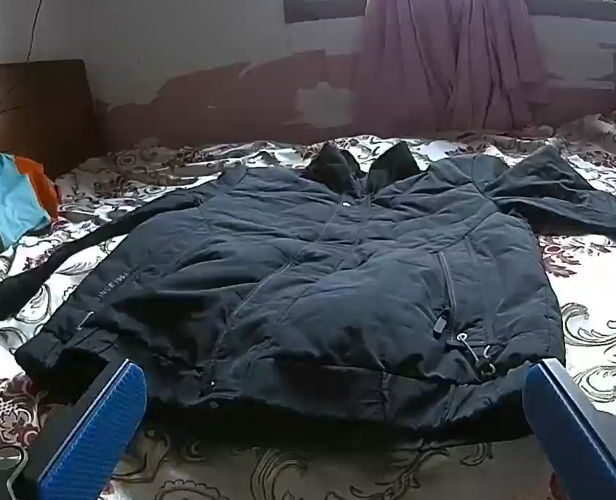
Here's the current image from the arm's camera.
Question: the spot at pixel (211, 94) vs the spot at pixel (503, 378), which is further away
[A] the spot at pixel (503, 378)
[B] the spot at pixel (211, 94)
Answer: [B]

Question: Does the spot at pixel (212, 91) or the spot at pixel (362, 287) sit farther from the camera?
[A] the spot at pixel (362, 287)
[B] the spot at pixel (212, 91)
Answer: [B]

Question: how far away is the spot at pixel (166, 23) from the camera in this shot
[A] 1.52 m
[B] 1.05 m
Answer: [A]

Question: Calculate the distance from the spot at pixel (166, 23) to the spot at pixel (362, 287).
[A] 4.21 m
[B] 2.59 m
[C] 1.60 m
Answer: [C]

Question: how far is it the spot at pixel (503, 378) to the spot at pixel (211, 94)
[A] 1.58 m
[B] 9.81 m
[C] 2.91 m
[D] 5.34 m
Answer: [A]

